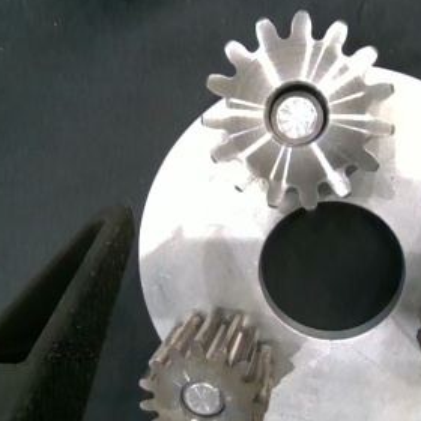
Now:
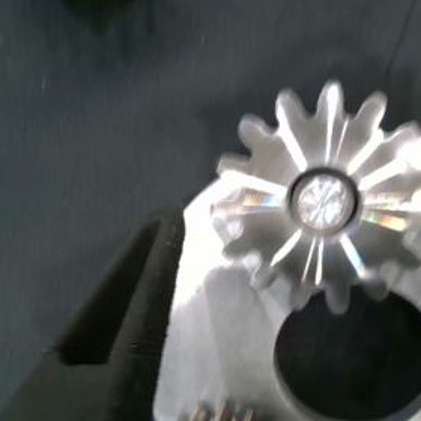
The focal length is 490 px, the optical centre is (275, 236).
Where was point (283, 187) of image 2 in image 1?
[261, 100]
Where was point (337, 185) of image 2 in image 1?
[309, 101]
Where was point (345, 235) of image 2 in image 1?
[315, 144]
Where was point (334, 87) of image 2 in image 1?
[303, 15]
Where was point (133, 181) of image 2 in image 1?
[135, 112]
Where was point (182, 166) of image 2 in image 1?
[179, 98]
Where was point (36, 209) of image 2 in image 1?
[49, 138]
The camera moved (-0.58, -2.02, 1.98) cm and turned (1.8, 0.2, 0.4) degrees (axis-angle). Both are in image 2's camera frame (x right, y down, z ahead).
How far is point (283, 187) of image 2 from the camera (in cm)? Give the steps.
Match in image 1: (261, 100)
Lens distortion: small
With the camera's turn undone = (261, 100) rotated by (-1.8, -0.2, -0.4) degrees = (259, 117)
Shift in y = 117 - 187 = -70 px
Pixels from centre = 117 - 236 = -119 px
Depth = (focal length * move down - pixels from centre * move ahead) / shift = (490 * (-2.02) - (-119) * 1.98) / (-70) = (-989.8 - (-235.62)) / (-70) = -754.18 / (-70) = 10.8 cm
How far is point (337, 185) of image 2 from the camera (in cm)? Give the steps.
Match in image 1: (309, 101)
Lens distortion: small
With the camera's turn undone = (309, 101) rotated by (-1.8, -0.2, -0.4) degrees = (306, 117)
Shift in y = 117 - 185 = -68 px
Pixels from centre = 117 - 236 = -119 px
Depth = (focal length * move down - pixels from centre * move ahead) / shift = (490 * (-2.02) - (-119) * 1.98) / (-68) = (-989.8 - (-235.62)) / (-68) = -754.18 / (-68) = 11.1 cm
